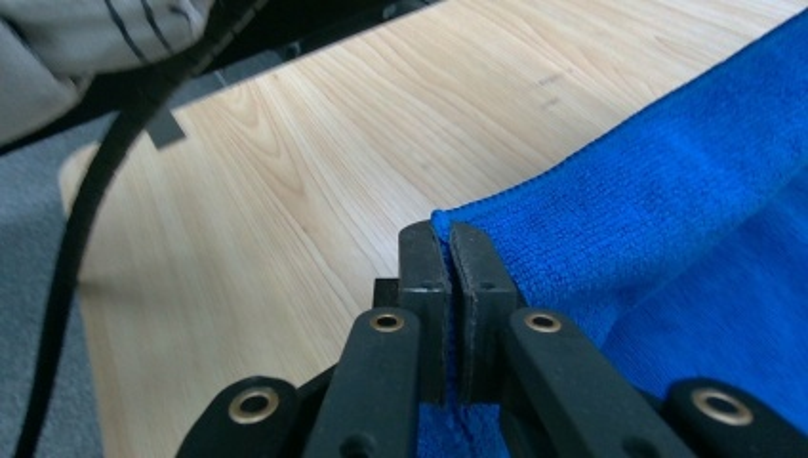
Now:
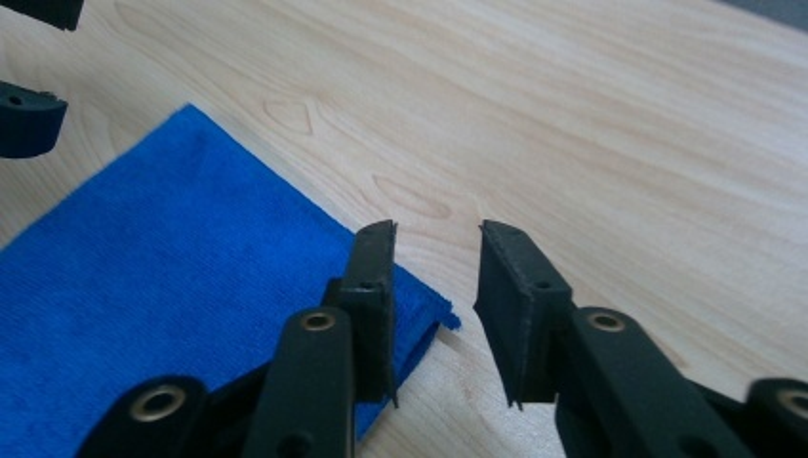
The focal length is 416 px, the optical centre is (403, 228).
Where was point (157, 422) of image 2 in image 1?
on the gripper
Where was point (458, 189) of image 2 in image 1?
out of view
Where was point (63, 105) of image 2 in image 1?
moved
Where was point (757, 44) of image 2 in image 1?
out of view
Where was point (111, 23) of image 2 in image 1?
[659, 49]
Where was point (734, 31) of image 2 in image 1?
out of view
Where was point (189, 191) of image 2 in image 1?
out of view
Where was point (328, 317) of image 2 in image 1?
on the gripper
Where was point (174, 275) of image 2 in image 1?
out of view
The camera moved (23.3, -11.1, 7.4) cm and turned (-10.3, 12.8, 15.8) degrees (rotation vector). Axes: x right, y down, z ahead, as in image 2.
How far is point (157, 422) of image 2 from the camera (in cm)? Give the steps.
Same point in image 1: it moves with the camera, so can't triangulate
Estimated depth ≈ 5.2 cm
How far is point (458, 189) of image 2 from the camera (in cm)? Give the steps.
Same point in image 1: out of view, so can't triangulate
Estimated depth ≈ 17.3 cm
